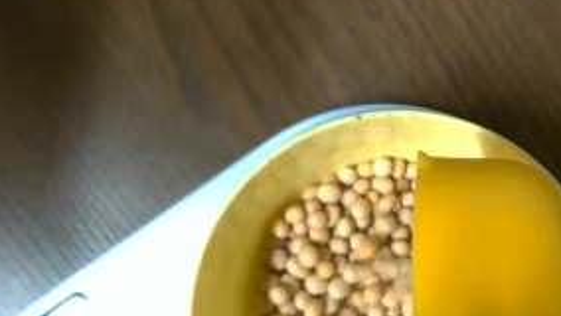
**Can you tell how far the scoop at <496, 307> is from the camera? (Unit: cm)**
10.6

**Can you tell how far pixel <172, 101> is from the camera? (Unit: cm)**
26.7

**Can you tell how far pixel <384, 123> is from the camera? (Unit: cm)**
17.9

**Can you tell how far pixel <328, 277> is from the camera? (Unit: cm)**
20.4

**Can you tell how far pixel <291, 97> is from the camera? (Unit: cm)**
26.3

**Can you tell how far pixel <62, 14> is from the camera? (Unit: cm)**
27.2

